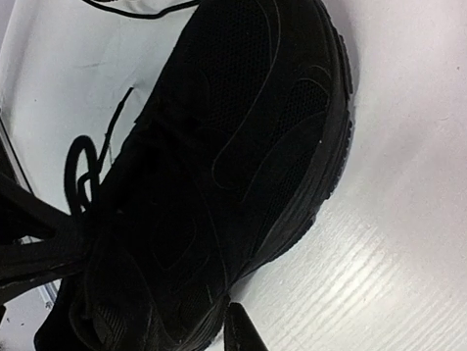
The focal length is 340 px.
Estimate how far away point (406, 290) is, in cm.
14.1
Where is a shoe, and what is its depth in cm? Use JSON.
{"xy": [223, 174], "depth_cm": 14.3}
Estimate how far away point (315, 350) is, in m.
0.172
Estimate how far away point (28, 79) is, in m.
0.448
